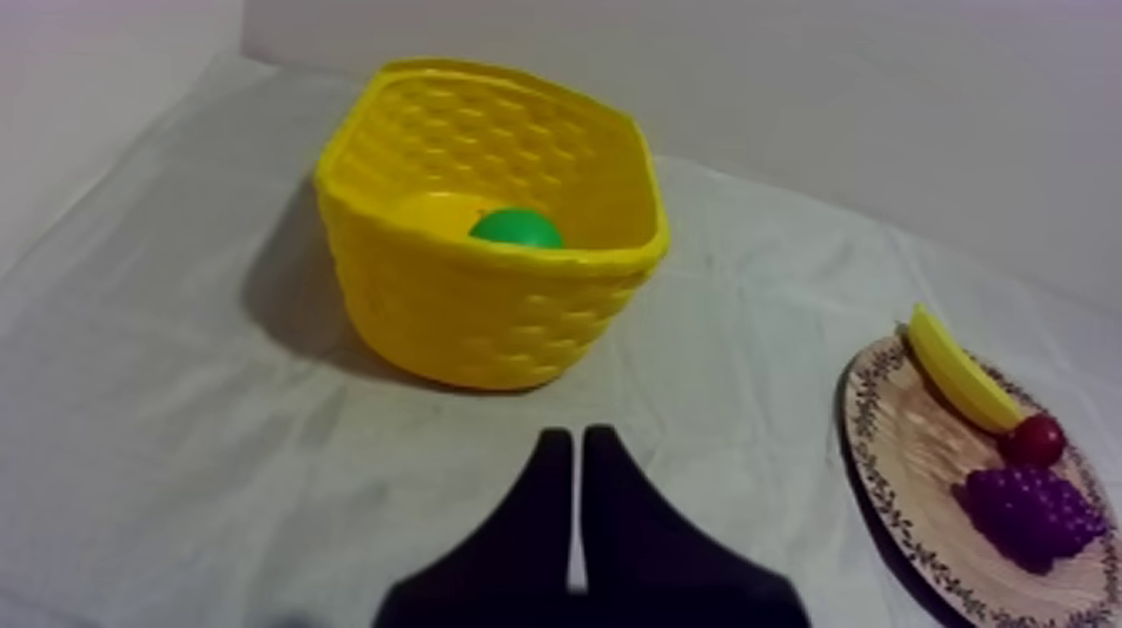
If the yellow basket at (464,141) rested centered on top of the banana, would it hide the banana from a camera looking straight down?
[A] yes
[B] no
Answer: A
If the banana were nudged toward the picture's centre line, which way would it travel, left or right?
[A] left
[B] right
Answer: A
If you wanted to hide one of these under the other, which would go on top, the yellow basket at (464,141) or the banana?
[A] the banana
[B] the yellow basket
Answer: B
Of the two sideways gaps around the banana, is the gap to the left border the smaller one?
[A] no
[B] yes
Answer: A
